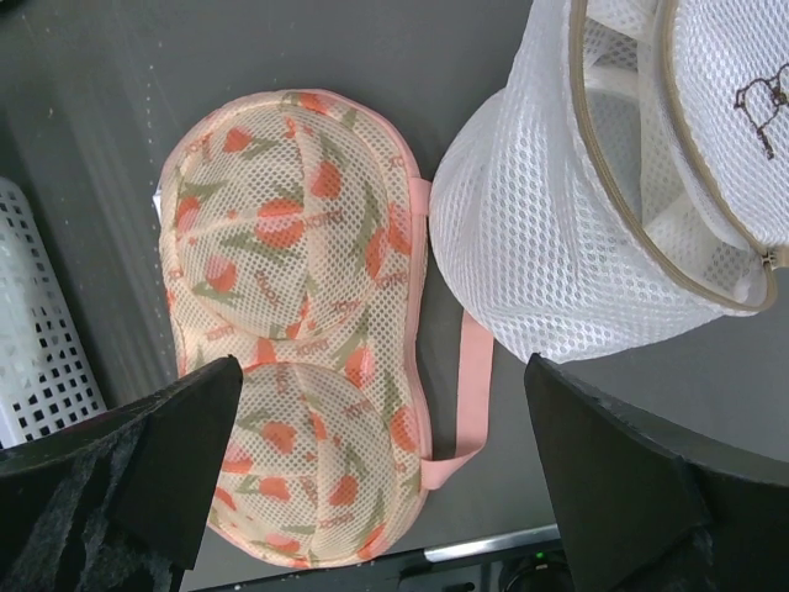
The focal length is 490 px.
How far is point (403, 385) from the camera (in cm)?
29.4
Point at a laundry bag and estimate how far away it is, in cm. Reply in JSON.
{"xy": [294, 194], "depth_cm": 26.9}
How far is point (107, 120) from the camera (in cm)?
33.3
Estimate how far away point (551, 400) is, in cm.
12.6
